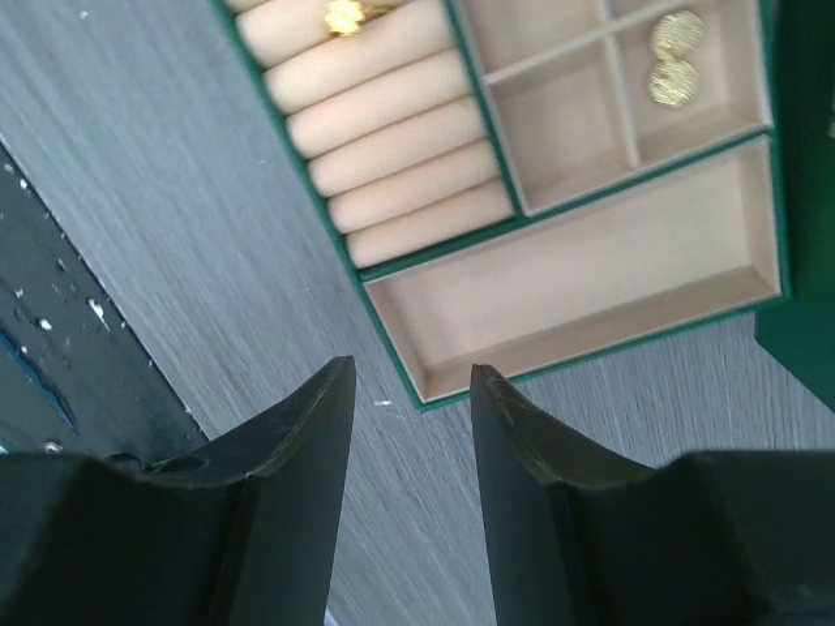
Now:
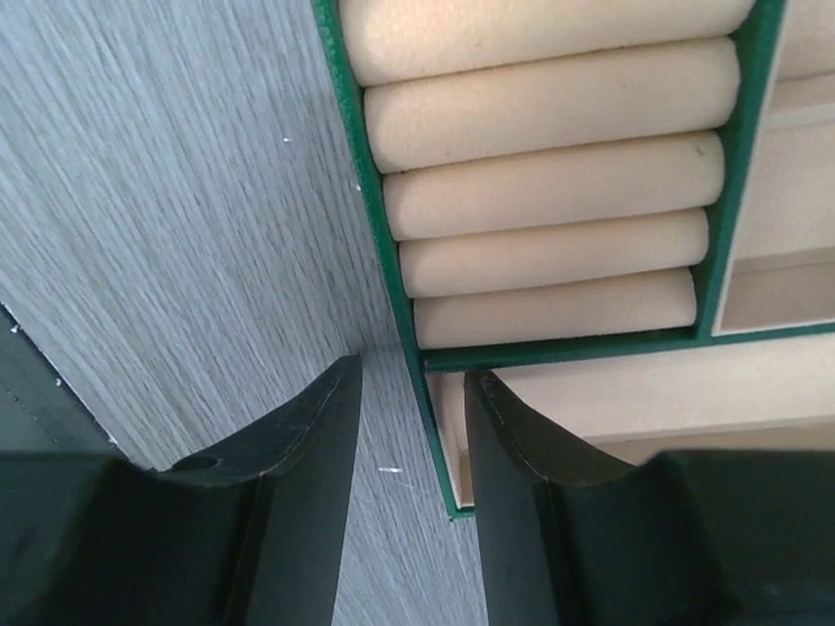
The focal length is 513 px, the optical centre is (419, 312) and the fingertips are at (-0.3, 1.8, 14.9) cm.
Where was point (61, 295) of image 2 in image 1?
[150, 292]
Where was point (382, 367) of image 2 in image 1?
[351, 307]
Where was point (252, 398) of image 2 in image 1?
[274, 353]
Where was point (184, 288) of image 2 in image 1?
[220, 271]
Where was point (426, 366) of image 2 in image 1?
[363, 279]
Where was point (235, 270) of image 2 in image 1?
[248, 252]
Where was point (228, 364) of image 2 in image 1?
[254, 326]
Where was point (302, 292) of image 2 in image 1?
[289, 260]
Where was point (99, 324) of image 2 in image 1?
[172, 309]
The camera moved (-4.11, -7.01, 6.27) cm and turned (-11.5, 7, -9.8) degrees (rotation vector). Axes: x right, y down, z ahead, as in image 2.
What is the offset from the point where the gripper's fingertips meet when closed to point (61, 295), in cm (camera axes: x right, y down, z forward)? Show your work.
Same point in image 1: (150, 292)
Lens distortion: small
With the camera's turn undone = (150, 292) rotated by (11.5, -7, 9.8) degrees = (69, 124)
Parallax in y = 124 - 295 = -171 px
Pixels from centre = 124 - 312 = -188 px
Depth = (focal length · move down - pixels from centre · move ahead) / parallax = (513 · (-7.01) - (-188) · 6.27) / (-171) = (-3596.13 - (-1178.76)) / (-171) = -2417.37 / (-171) = 14.1 cm
Right of the camera = (x - centre x) · depth / focal length = (61 - 419) · 14.1 / 513 = -9.8 cm
Down from the camera = (y - centre y) · depth / focal length = (295 - 312) · 14.1 / 513 = -0.5 cm
Offset = (right, down, depth) - fingertips = (-9.8, -0.5, 14.1) - (-0.3, 1.8, 14.9) = (-9.5, -2.3, -0.8) cm
Would the fingertips close on that exact spot? no
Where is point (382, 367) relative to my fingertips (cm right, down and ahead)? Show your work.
Same point in image 1: (351, 307)
Lens distortion: small
With the camera's turn undone = (351, 307) rotated by (11.5, -7, 9.8) degrees = (294, 184)
Parallax in y = 184 - 367 = -183 px
Pixels from centre = 184 - 312 = -128 px
Depth = (focal length · move down - pixels from centre · move ahead) / parallax = (513 · (-7.01) - (-128) · 6.27) / (-183) = (-3596.13 - (-802.56)) / (-183) = -2793.57 / (-183) = 15.3 cm
Right of the camera = (x - centre x) · depth / focal length = (382 - 419) · 15.3 / 513 = -1.1 cm
Down from the camera = (y - centre y) · depth / focal length = (367 - 312) · 15.3 / 513 = 1.6 cm
Offset = (right, down, depth) - fingertips = (-1.1, 1.6, 15.3) - (-0.3, 1.8, 14.9) = (-0.8, -0.2, 0.4) cm
Would the fingertips close on that exact spot? yes
